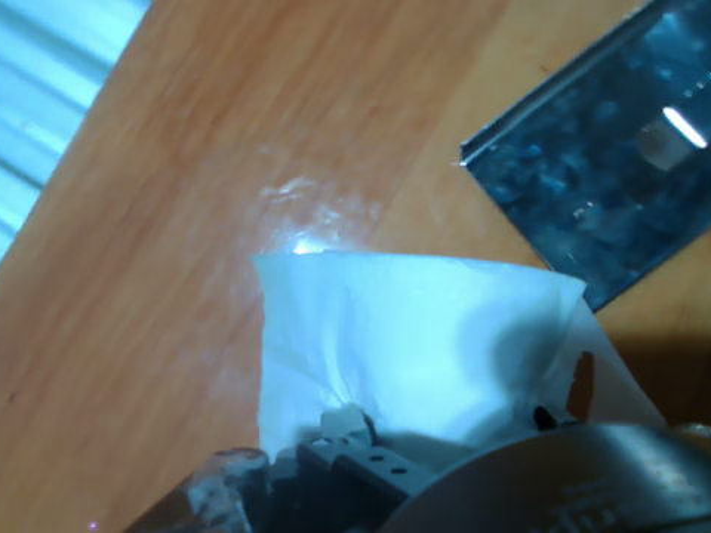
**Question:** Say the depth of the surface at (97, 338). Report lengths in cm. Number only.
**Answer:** 34.1

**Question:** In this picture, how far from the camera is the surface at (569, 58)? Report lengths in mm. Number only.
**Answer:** 335

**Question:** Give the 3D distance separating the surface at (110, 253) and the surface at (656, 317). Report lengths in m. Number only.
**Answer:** 0.271

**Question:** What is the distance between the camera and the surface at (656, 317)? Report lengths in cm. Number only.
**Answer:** 32.2

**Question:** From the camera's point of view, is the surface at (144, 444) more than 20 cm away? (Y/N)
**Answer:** Y

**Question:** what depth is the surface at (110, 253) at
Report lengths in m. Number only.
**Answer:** 0.344

